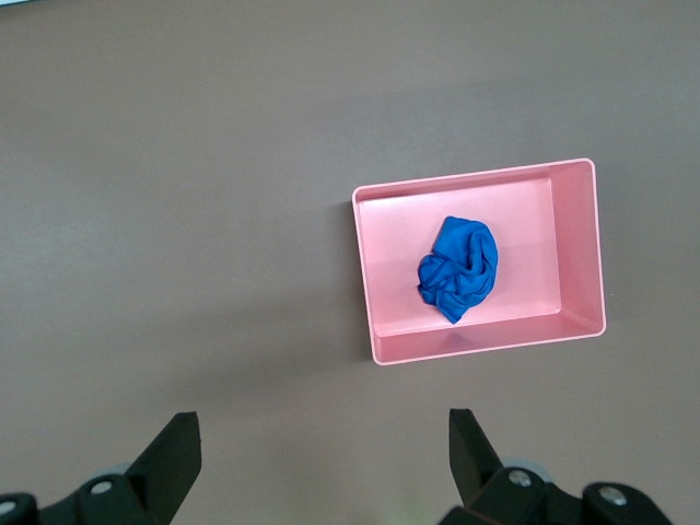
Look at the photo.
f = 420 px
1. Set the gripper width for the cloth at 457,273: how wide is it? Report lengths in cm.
10.2 cm
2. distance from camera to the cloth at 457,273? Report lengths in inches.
24.3 in
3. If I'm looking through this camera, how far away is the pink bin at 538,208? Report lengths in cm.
65.3 cm
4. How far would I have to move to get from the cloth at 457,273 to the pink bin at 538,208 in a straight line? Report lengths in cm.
17.2 cm
